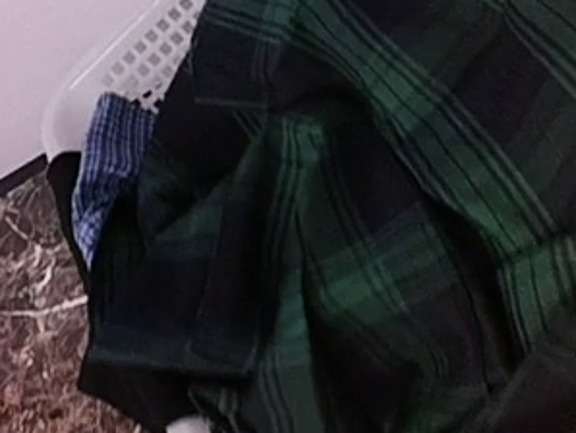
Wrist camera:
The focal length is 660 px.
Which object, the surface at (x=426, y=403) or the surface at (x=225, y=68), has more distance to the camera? the surface at (x=225, y=68)
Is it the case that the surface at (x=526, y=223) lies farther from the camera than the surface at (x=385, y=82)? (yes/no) no
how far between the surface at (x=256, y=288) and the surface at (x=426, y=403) 9.0 cm
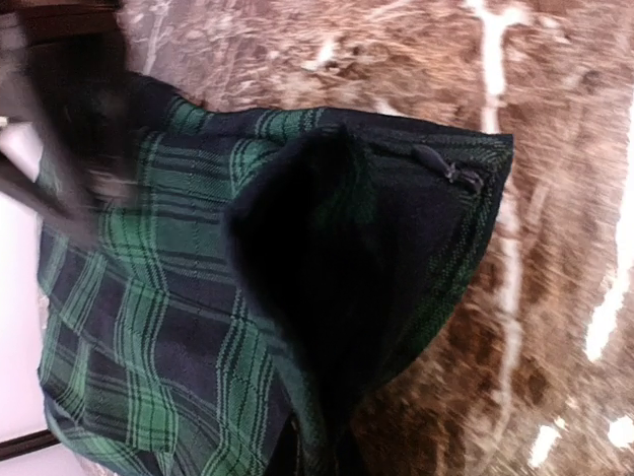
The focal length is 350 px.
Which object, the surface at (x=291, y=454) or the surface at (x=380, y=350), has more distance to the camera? the surface at (x=380, y=350)
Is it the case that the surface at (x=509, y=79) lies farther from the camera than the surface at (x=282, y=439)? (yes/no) yes
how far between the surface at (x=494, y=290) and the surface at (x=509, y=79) 7.1 cm
